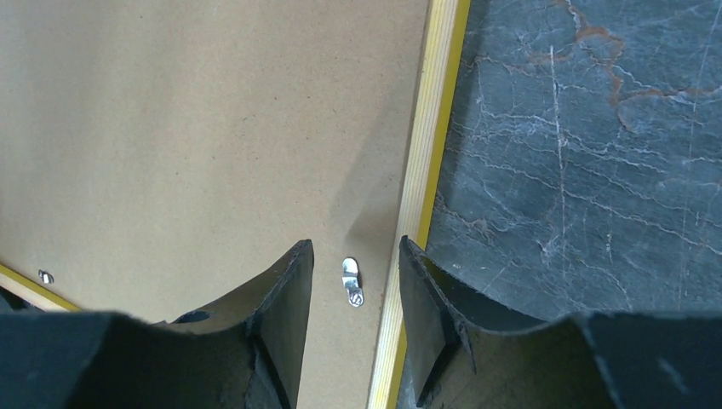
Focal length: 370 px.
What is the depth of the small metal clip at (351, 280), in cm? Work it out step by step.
Actual span ≈ 2.6 cm
Edges: (347, 257), (356, 307)
Span in pixels = √((356 − 347)² + (307 − 257)²) = 51 px
Distance = focal length × actual span ÷ span in pixels = 370 × 2.6 ÷ 51 = 18.9 cm
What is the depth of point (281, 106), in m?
0.18
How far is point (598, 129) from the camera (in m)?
0.14
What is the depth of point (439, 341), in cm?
6.9
